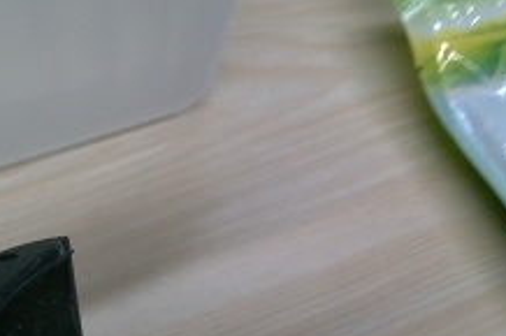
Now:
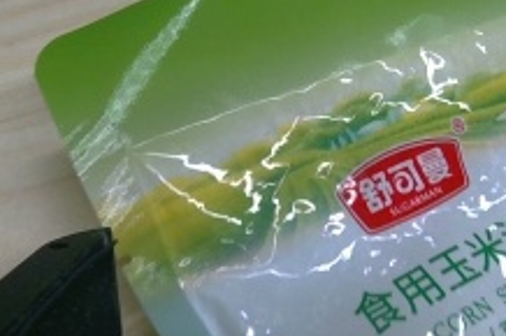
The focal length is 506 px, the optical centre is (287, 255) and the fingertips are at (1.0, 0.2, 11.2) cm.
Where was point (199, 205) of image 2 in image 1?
[459, 48]
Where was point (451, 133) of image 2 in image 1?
out of view
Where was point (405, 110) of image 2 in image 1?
out of view
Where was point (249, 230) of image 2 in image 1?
[485, 70]
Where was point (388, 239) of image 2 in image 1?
out of view
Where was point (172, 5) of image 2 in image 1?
out of view
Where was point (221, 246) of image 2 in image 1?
[470, 71]
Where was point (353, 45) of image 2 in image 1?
out of view
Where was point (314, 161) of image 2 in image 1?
out of view
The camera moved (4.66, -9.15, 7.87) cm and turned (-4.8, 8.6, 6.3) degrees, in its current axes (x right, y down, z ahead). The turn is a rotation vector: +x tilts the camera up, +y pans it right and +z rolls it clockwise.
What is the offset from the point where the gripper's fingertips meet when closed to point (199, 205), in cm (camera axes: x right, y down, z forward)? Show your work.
In image 1: (459, 48)
Lens distortion: small
Without the rotation = (459, 48) rotated by (4.8, -8.6, -6.3) degrees = (357, -9)
Disparity in y = -9 - 205 = -214 px
Pixels from centre = -9 - 255 = -264 px
Depth = (focal length * move down - pixels from centre * move ahead) / disparity = (506 * (-9.15) - (-264) * 7.87) / (-214) = (-4629.9 - (-2077.68)) / (-214) = -2552.22 / (-214) = 11.9 cm
Right of the camera = (x - centre x) * depth / focal length = (199 - 287) * 11.9 / 506 = -2.1 cm
Down from the camera = (y - centre y) * depth / focal length = (205 - 255) * 11.9 / 506 = -1.2 cm
Offset = (right, down, depth) - fingertips = (-2.1, -1.2, 11.9) - (1.0, 0.2, 11.2) = (-3.1, -1.4, 0.7) cm
Would closing now pinch that exact spot? maybe
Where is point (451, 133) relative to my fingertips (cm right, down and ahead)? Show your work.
In image 1: out of view, so can't triangulate
Estimated depth: about 13.9 cm
Right of the camera = (x - centre x) * depth / focal length = (451 - 287) * 13.9 / 506 = 4.5 cm
Down from the camera = (y - centre y) * depth / focal length = (133 - 255) * 13.9 / 506 = -3.4 cm
Offset = (right, down, depth) - fingertips = (4.5, -3.4, 13.9) - (1.0, 0.2, 11.2) = (3.5, -3.6, 2.7) cm
Would closing now pinch that exact spot? no
